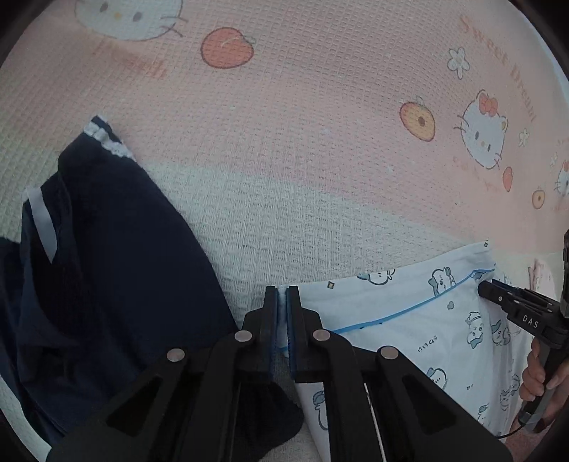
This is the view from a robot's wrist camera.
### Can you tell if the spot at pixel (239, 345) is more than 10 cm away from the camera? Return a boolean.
False

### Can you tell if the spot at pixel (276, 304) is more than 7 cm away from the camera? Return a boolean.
True

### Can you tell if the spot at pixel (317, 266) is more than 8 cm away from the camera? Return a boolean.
True

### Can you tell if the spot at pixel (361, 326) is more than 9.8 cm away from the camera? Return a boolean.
True

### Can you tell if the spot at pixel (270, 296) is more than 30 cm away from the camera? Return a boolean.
False

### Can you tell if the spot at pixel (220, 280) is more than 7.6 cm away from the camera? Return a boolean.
True

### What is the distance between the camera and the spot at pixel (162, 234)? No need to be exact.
12 cm.

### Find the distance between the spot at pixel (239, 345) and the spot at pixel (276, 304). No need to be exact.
4 cm.

